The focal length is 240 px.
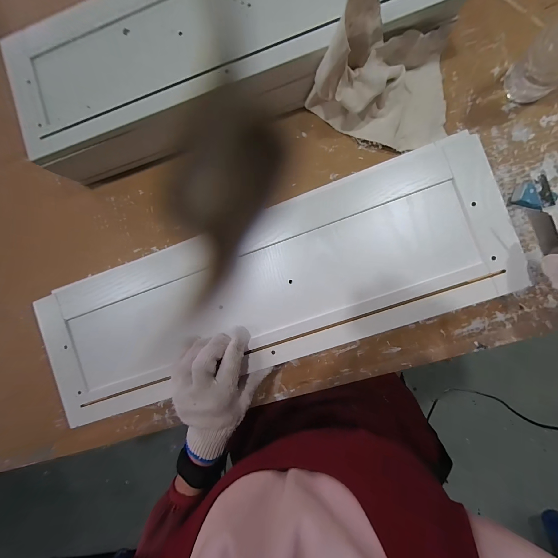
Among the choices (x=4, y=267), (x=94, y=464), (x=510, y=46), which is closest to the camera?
(x=510, y=46)

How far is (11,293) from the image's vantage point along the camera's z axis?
0.568m

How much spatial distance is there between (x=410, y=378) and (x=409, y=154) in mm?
1109

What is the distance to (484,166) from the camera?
26.7 centimetres

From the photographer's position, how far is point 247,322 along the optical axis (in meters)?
0.306

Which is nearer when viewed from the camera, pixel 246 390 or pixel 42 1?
pixel 246 390

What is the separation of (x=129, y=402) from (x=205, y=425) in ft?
0.375

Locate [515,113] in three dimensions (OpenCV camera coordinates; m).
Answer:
(0.333, -0.233, 0.344)

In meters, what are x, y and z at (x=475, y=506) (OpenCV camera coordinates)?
(0.836, 0.967, 1.039)

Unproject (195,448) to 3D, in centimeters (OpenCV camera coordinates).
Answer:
(-10.2, 20.8, 29.9)

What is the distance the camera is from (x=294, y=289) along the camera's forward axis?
30.1 cm

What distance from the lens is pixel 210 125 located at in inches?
15.30

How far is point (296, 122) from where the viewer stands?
0.379 m

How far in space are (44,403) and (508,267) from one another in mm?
839

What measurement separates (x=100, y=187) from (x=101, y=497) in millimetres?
1944

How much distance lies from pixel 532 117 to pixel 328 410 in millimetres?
502

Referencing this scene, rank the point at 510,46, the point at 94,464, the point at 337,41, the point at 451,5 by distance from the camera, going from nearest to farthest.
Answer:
1. the point at 337,41
2. the point at 451,5
3. the point at 510,46
4. the point at 94,464

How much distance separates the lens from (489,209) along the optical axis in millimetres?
267

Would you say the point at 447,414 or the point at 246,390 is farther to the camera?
the point at 447,414

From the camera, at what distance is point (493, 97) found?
0.346 metres

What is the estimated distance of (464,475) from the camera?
108.4 cm

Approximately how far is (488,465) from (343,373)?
1.264 metres
